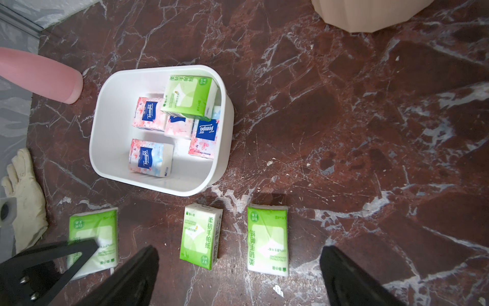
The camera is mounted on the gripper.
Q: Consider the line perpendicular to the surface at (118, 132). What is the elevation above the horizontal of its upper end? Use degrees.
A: 4 deg
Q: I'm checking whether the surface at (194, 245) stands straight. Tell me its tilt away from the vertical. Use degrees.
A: 88 deg
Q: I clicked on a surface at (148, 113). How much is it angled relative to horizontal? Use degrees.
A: 3 deg
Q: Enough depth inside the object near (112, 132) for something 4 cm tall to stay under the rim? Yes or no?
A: yes
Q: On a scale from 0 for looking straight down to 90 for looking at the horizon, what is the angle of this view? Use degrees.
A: 19 deg
